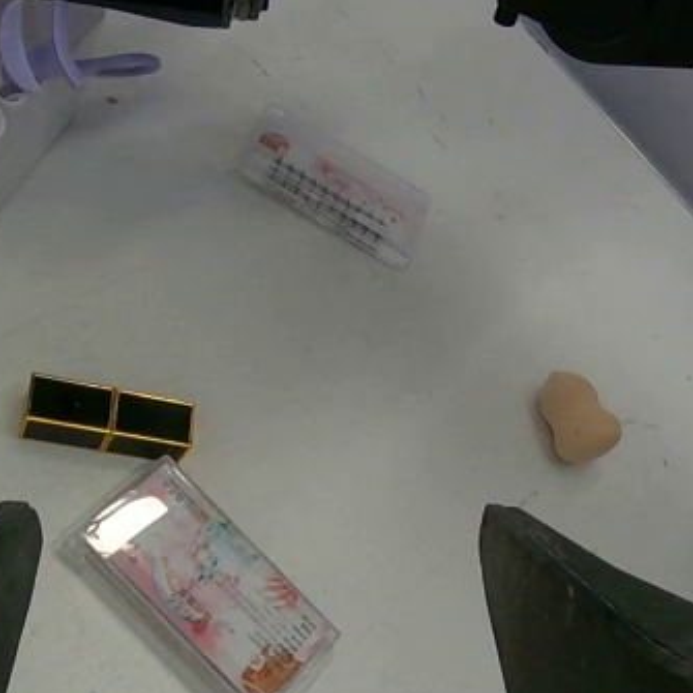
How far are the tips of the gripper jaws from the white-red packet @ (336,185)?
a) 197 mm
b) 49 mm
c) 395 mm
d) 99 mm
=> c)
